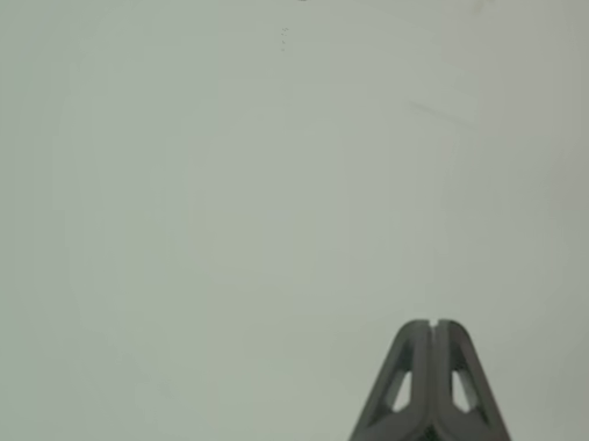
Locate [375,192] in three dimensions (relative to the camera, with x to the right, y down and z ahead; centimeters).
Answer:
(8.2, -3.0, 59.3)

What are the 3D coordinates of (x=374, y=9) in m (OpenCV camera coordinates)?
(0.072, -0.187, 0.533)

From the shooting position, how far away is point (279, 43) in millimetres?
562

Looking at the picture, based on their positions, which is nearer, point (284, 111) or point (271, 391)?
point (284, 111)

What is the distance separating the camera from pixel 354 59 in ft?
1.811

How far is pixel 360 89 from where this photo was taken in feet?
1.840

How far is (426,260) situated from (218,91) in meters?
0.264

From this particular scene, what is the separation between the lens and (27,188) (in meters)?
0.667

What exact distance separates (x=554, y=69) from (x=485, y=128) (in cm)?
8.4

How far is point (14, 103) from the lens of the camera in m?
0.635

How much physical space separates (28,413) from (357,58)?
0.609 m

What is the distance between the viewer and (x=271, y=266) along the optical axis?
648mm

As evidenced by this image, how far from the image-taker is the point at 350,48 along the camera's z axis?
0.549 meters

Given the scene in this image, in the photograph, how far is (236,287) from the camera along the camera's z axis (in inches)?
26.23

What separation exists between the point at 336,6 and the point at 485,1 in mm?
132

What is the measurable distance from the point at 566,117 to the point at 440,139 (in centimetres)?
12.5

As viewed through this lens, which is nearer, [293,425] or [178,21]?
[178,21]

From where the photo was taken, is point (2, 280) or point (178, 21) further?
point (2, 280)

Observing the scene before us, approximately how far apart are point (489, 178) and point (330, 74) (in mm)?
183

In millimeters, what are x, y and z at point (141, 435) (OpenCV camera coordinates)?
(-199, 282, 776)

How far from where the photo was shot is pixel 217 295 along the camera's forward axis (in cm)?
67.4
